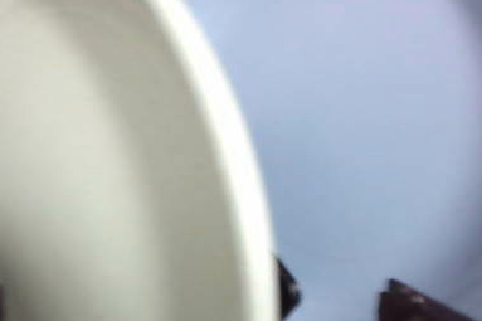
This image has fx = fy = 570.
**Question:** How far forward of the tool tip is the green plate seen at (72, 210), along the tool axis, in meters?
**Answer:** 0.062 meters

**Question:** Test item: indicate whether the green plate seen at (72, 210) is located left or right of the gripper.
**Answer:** Left

